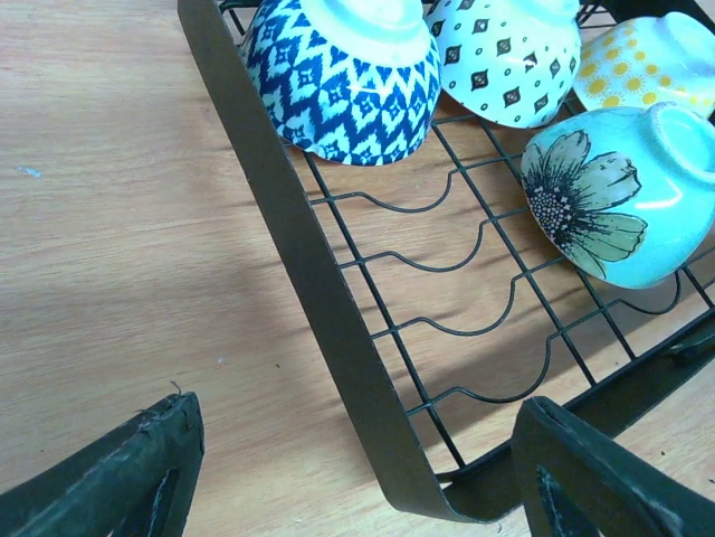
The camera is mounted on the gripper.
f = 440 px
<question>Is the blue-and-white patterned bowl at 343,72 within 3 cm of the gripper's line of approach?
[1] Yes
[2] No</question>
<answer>2</answer>
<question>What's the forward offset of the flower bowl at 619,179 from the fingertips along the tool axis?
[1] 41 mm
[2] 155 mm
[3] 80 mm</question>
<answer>2</answer>
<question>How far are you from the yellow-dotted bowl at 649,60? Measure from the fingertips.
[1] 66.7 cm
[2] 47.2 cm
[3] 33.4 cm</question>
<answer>3</answer>
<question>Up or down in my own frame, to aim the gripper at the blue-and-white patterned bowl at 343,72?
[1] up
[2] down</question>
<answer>1</answer>
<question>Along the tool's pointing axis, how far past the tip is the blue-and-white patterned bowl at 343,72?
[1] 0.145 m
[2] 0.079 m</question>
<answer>1</answer>
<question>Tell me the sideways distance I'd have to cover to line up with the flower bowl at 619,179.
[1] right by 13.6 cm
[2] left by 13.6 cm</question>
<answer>1</answer>
